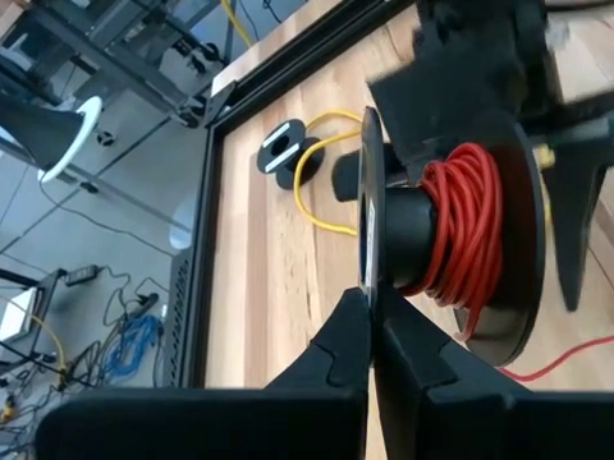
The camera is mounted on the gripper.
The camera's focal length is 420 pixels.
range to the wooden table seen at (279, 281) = 0.398 metres
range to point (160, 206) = 2.361 metres
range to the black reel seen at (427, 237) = 0.103 metres
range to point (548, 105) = 0.173 metres
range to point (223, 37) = 2.904 metres
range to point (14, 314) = 2.415 metres
